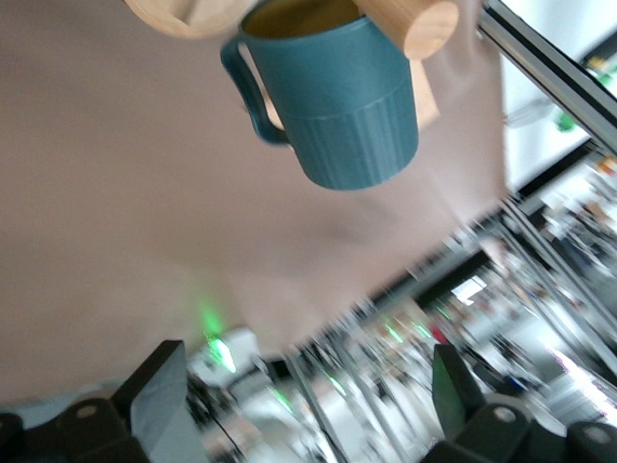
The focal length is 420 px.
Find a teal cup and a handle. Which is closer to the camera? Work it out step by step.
Teal cup: pixel (337, 81), depth: about 19.5 cm
Handle: pixel (233, 62), depth: about 25.9 cm
Comparison: 19.5 < 25.9
Closer to the camera: teal cup
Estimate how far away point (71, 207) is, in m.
0.525
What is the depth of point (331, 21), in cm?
20.3
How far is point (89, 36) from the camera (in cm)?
37.9
